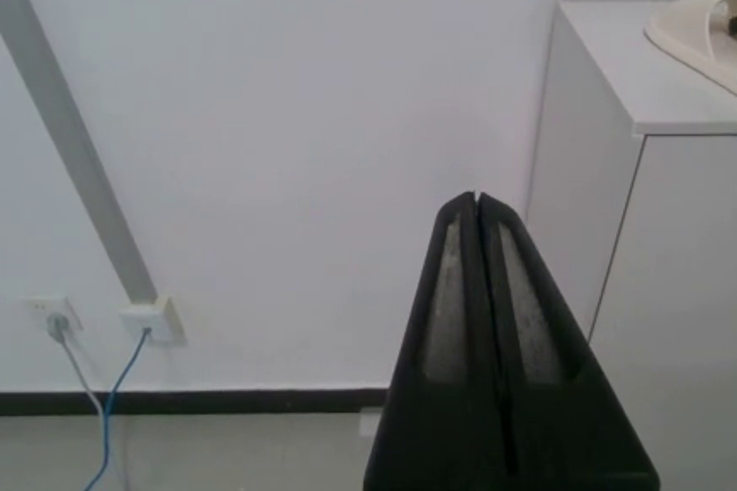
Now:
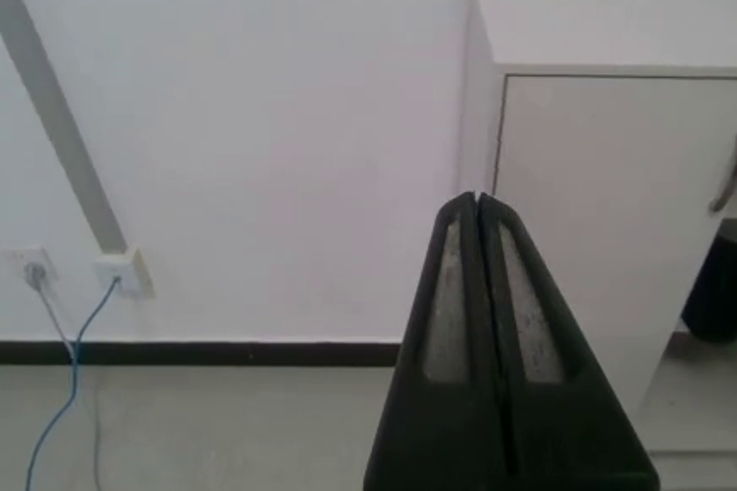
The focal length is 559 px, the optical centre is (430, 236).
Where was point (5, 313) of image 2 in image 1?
[27, 364]
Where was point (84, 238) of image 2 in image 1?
[110, 288]
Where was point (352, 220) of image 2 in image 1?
[404, 263]
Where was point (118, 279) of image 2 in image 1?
[148, 330]
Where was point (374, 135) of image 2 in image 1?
[433, 174]
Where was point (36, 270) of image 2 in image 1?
[59, 322]
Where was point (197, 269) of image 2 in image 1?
[233, 317]
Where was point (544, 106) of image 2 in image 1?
[686, 169]
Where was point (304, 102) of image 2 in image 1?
[356, 141]
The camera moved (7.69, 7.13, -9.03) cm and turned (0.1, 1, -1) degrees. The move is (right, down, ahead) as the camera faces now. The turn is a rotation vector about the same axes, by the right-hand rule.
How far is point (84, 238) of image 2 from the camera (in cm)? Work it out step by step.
In image 1: (110, 288)
Lens distortion: small
With the camera's turn undone = (110, 288) rotated by (-0.1, -1, 1) degrees = (96, 284)
Parallax in y = 284 - 238 = 46 px
Pixels from centre = 284 - 236 = 48 px
Depth = (focal length * move down - pixels from centre * move ahead) / parallax = (559 * 7.13 - 48 * (-9.03)) / 46 = (3985.67 - (-433.44)) / 46 = 4419.11 / 46 = 96.1 cm
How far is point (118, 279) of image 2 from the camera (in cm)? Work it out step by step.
In image 1: (148, 330)
Lens distortion: small
With the camera's turn undone = (148, 330) rotated by (-0.1, -1, 1) degrees = (134, 327)
Parallax in y = 327 - 279 = 48 px
Pixels from centre = 327 - 236 = 91 px
Depth = (focal length * move down - pixels from centre * move ahead) / parallax = (559 * 7.13 - 91 * (-9.03)) / 48 = (3985.67 - (-821.73)) / 48 = 4807.4 / 48 = 100.2 cm
